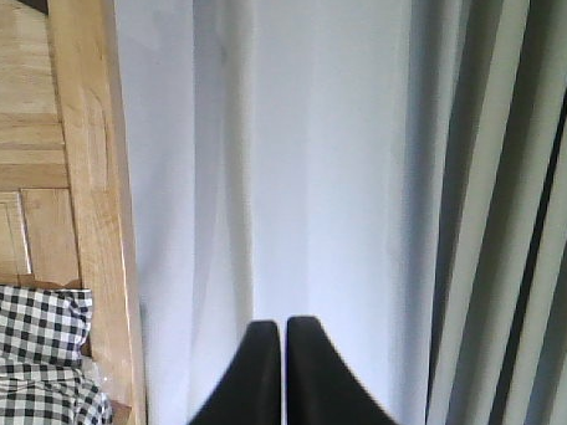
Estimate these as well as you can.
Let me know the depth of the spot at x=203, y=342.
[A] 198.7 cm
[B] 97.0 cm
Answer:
[B] 97.0 cm
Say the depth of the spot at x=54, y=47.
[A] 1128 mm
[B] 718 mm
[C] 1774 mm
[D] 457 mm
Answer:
[B] 718 mm
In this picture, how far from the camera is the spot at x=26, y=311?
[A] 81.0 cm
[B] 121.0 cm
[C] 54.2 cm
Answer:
[A] 81.0 cm
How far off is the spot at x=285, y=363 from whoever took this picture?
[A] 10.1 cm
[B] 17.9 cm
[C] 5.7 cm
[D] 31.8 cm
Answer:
[A] 10.1 cm
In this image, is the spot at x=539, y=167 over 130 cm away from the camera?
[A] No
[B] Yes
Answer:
[A] No
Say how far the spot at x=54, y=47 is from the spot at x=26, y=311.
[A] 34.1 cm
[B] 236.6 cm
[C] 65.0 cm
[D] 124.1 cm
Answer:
[A] 34.1 cm
